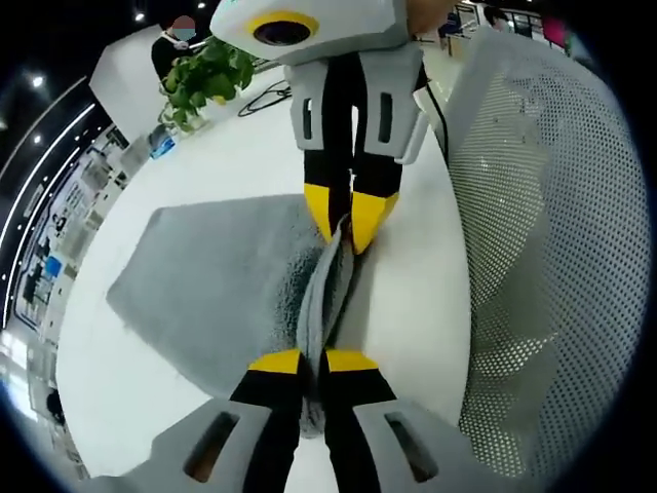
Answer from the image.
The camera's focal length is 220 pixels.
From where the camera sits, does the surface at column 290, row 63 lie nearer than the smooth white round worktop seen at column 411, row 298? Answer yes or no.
Yes
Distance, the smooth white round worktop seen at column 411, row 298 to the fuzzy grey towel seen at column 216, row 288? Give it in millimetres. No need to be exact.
151 millimetres
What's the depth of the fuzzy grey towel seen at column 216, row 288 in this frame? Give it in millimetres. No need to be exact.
166 millimetres
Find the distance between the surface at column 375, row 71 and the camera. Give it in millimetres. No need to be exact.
79 millimetres
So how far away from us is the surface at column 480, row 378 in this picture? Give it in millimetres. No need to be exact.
88 millimetres
